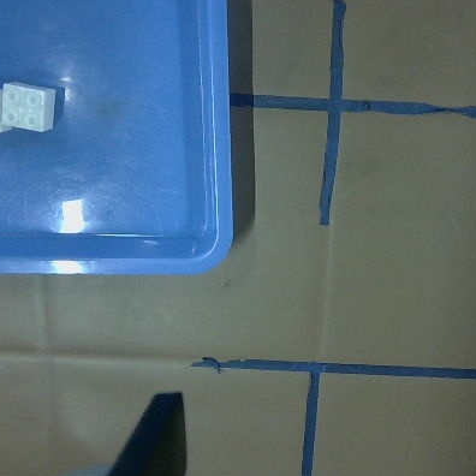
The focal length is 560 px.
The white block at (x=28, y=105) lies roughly 374 millimetres from the fingertips.
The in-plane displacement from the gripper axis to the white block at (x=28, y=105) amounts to 229 millimetres to the left and 106 millimetres up.
